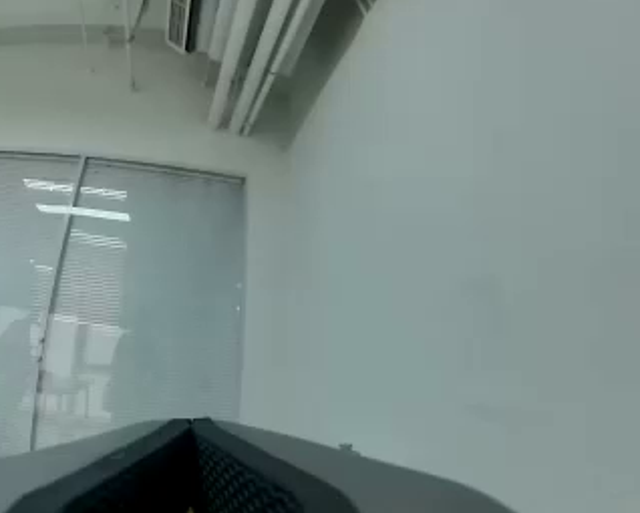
the surface at 218,447 range from camera	8.4 centimeters
the surface at 200,445 range from camera	8.8 centimeters
the surface at 192,63 range from camera	208.8 centimeters
the surface at 433,216 range from camera	96.9 centimeters
the surface at 453,155 range from camera	91.8 centimeters
